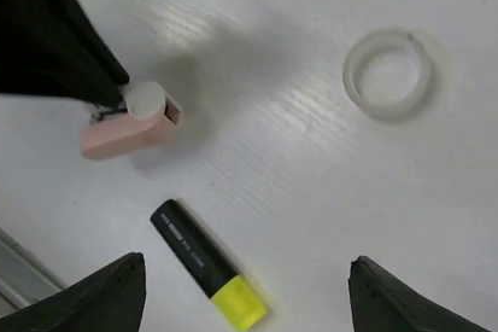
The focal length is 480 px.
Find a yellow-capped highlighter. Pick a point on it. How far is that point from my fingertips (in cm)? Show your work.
Where the fingertips would meet: at (245, 265), depth ~ 14.9 cm
Yellow-capped highlighter: at (200, 256), depth ~ 32.4 cm
Ahead = object depth - fingertip depth = 32.4 - 14.9 = 17.5 cm
Right of the fingertips ~ -3.7 cm
Down from the fingertips ~ 1.7 cm
Straight-line distance = sqrt(ahead**2 + right**2 + down**2) = sqrt(17.5**2 + (-3.7)**2 + 1.7**2) = 18.0 cm
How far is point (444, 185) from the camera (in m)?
0.29
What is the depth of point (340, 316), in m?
0.31
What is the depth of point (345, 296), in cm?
31.2
